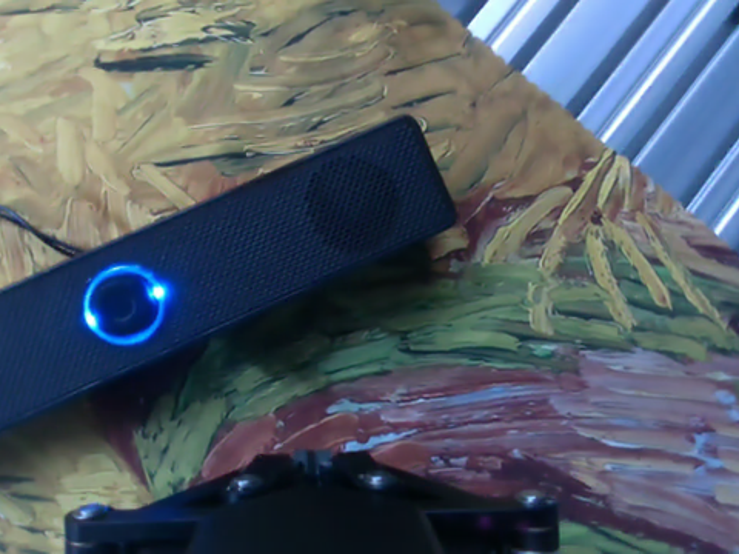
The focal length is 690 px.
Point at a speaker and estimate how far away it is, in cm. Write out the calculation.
Location: (127, 305)
Opposite edges: (95, 251), (146, 365)
Size in the image = √((146 - 95)² + (365 - 251)²) = 125 px
Actual size ≈ 5.7 cm
Distance from the camera = focal length · actual size / size in the image = 690 · 5.7 / 125 = 31.5 cm
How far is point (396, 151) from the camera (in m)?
0.32
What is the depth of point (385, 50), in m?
0.39
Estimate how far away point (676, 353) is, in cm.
37.7
